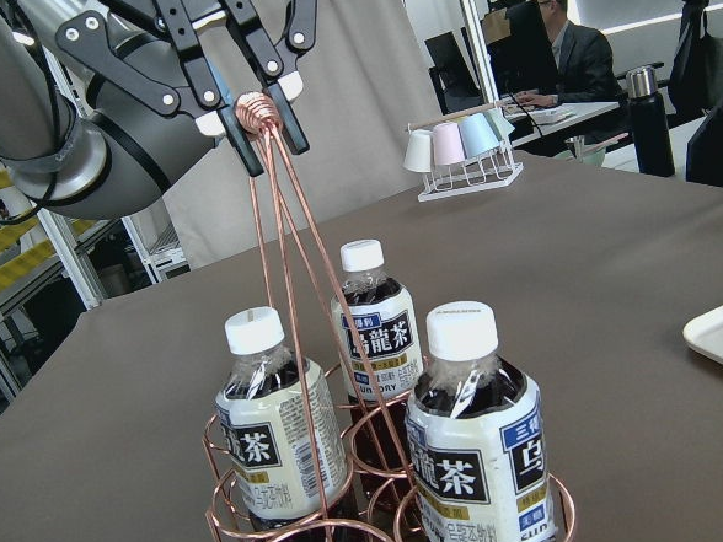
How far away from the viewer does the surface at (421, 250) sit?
The surface at (421, 250) sits about 1036 mm away.
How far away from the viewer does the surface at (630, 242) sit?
The surface at (630, 242) sits about 775 mm away.
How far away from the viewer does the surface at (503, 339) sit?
The surface at (503, 339) sits about 651 mm away.
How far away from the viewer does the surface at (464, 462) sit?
The surface at (464, 462) sits about 252 mm away.
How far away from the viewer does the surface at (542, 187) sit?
The surface at (542, 187) sits about 1147 mm away.
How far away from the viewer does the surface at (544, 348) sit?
The surface at (544, 348) sits about 607 mm away.
